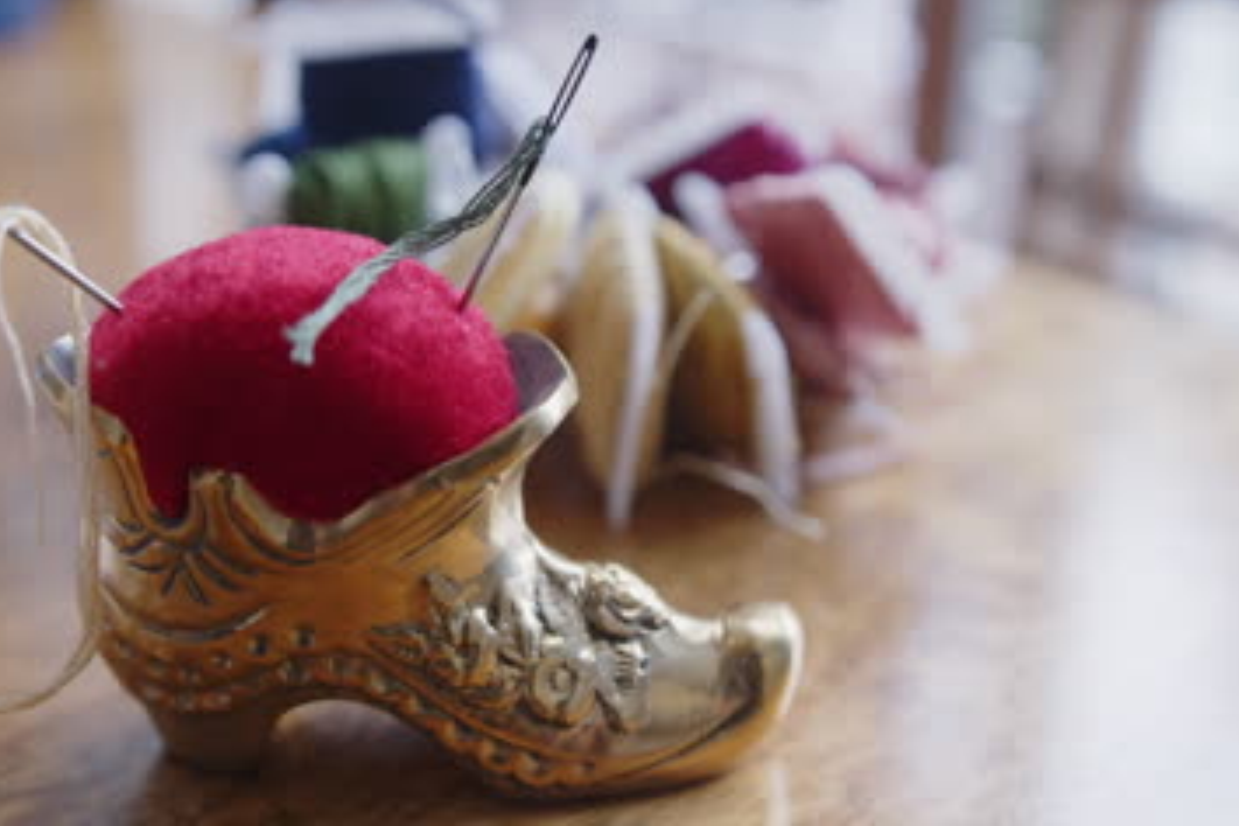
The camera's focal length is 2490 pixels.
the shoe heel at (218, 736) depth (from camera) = 0.273 m.
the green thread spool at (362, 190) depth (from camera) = 0.339 m.
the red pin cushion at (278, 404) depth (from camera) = 0.247 m.
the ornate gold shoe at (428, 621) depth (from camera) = 0.259 m.
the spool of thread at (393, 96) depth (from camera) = 0.366 m.
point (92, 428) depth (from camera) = 0.253 m.
